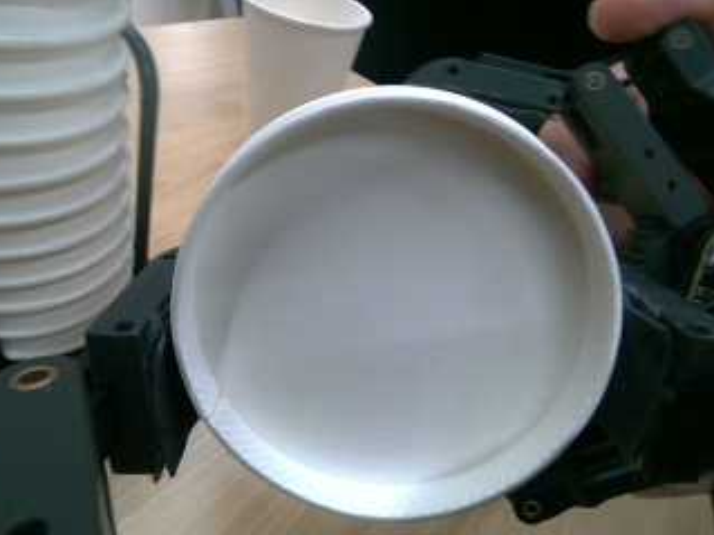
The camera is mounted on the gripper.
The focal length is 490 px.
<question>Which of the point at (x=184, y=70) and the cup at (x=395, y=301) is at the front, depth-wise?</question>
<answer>the cup at (x=395, y=301)</answer>
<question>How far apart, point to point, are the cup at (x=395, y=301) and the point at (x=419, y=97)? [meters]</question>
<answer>roughly 0.032 meters</answer>
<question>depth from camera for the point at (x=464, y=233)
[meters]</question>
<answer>roughly 0.078 meters</answer>
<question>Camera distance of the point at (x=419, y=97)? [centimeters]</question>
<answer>roughly 6.7 centimeters</answer>
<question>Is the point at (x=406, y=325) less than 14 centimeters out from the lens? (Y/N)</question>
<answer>Y</answer>
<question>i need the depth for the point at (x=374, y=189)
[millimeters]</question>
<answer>roughly 76 millimeters</answer>
